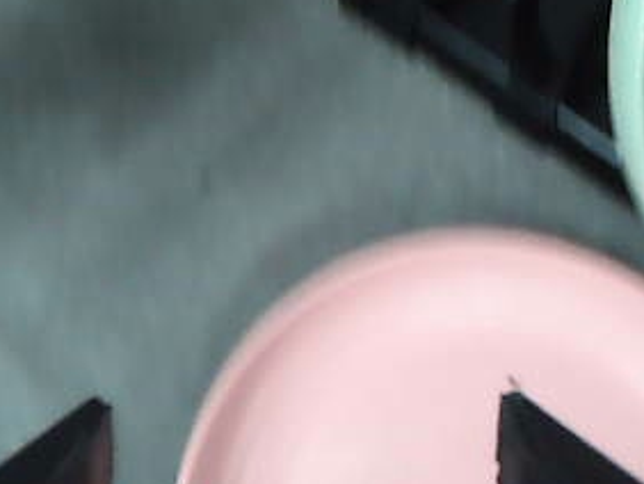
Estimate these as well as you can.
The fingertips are 24.9 centimetres off the tabletop.
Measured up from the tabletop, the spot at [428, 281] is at 1.5 centimetres.
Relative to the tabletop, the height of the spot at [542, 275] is 1.8 centimetres.
